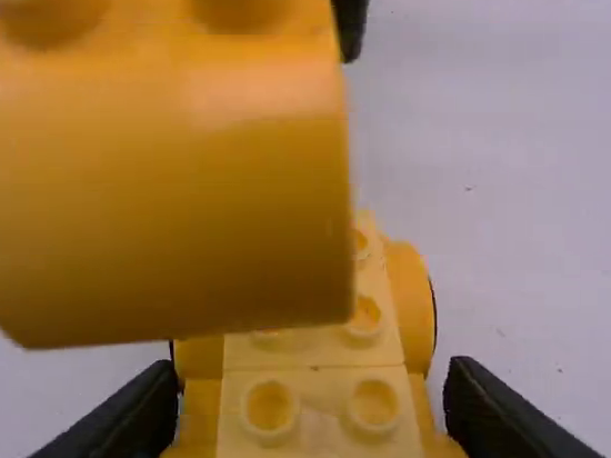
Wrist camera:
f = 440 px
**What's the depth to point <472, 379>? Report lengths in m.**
0.08

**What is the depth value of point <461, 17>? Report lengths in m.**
0.27

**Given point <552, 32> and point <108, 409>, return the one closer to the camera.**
point <108, 409>

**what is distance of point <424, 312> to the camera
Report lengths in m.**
0.09

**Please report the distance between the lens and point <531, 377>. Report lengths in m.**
0.12

